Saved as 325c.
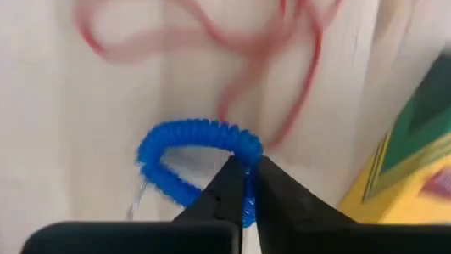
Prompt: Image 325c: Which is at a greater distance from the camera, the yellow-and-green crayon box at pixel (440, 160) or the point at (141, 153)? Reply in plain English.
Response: Comparing the yellow-and-green crayon box at pixel (440, 160) with the point at (141, 153), the object at greater depth is the point at (141, 153).

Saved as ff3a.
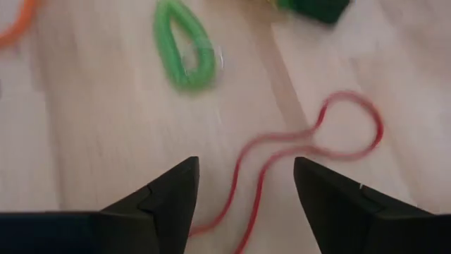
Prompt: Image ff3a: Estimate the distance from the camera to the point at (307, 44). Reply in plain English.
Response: The point at (307, 44) sits 15.2 centimeters from the camera.

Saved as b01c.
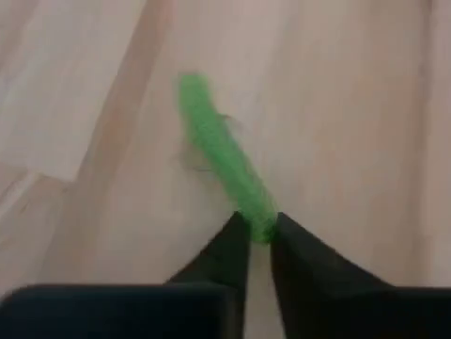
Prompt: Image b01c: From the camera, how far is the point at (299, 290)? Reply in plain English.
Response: From where the picture was taken, the point at (299, 290) is about 7.0 centimeters away.

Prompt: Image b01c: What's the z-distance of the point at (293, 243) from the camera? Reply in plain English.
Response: In camera coordinates, the point at (293, 243) has a depth of 7.8 centimeters.

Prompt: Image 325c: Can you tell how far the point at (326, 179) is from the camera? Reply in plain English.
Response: In camera coordinates, the point at (326, 179) has a depth of 13.2 centimeters.

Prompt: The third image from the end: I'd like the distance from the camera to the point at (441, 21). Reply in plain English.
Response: Looking through the camera, the point at (441, 21) is about 11.3 centimeters away.

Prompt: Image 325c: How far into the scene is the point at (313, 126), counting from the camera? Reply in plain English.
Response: Looking through the camera, the point at (313, 126) is about 12.6 centimeters away.

